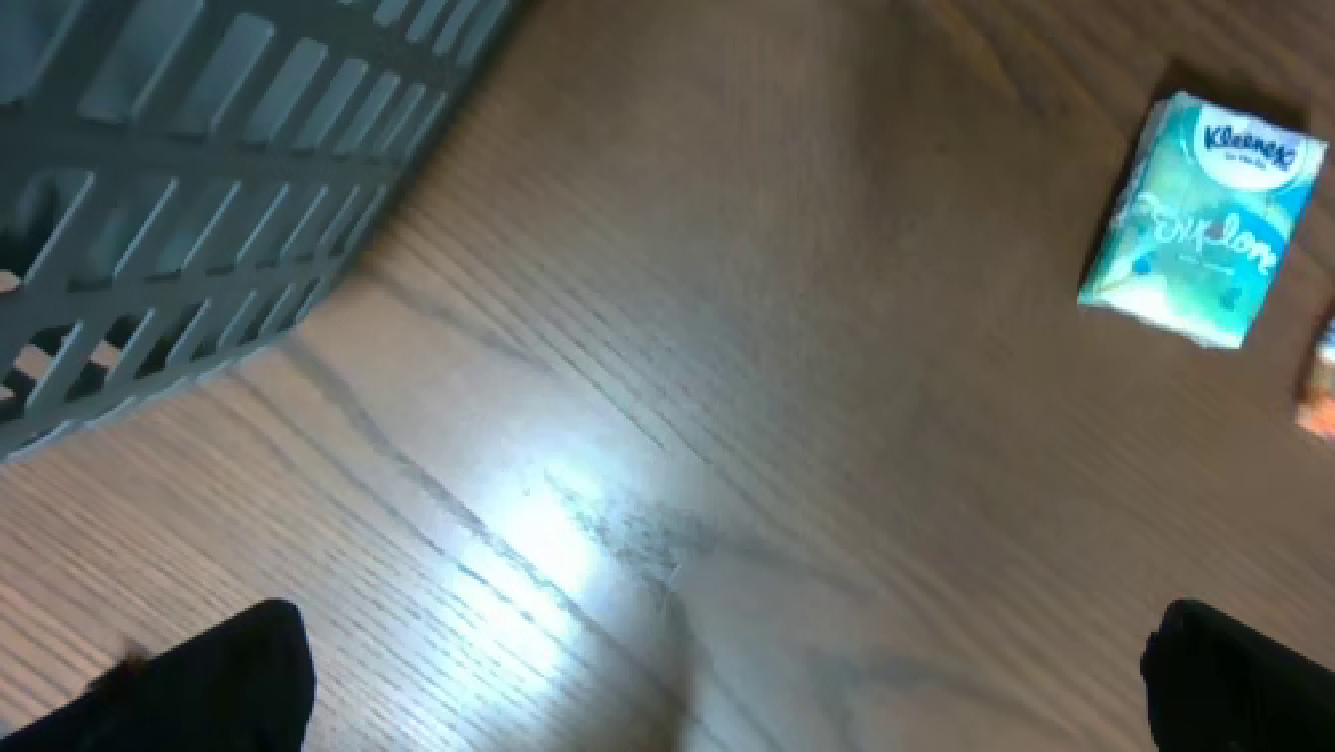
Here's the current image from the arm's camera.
Ignore everything else; how wide is the teal tissue pack in cm? Tell me briefly.
Answer: 5.3cm or so.
I'd like the distance from the camera to the teal tissue pack. Use cm. Answer in a sentence.
Answer: It's about 28.0cm away.
